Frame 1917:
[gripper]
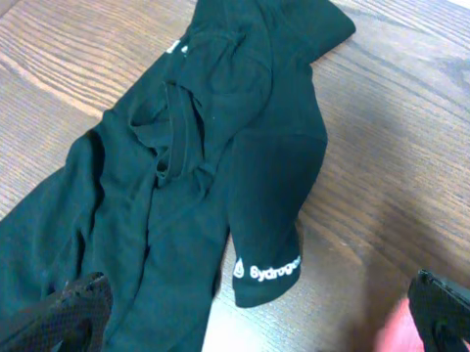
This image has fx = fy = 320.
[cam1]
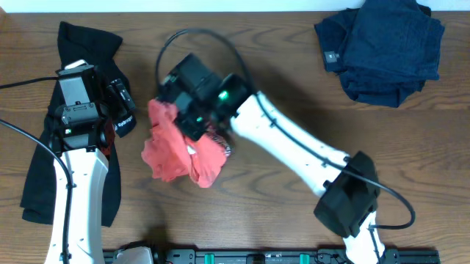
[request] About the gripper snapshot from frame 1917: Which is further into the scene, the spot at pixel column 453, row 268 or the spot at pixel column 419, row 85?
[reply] It's the spot at pixel column 419, row 85.
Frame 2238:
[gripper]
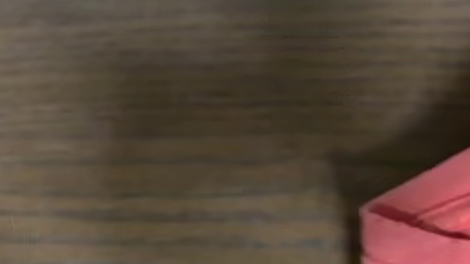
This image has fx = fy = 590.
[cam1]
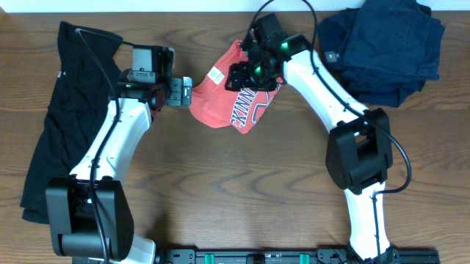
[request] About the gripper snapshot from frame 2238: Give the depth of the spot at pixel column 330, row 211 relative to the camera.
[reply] About 21.4 centimetres from the camera.
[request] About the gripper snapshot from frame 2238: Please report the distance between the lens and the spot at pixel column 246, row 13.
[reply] Approximately 23.5 centimetres.
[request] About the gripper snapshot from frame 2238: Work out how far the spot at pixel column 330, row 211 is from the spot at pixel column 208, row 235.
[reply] approx 4.5 centimetres
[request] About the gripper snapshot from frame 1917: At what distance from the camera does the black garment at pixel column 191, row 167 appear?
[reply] That's 30.2 centimetres.
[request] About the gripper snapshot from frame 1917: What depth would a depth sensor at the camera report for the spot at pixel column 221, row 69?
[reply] 35.3 centimetres, roughly.
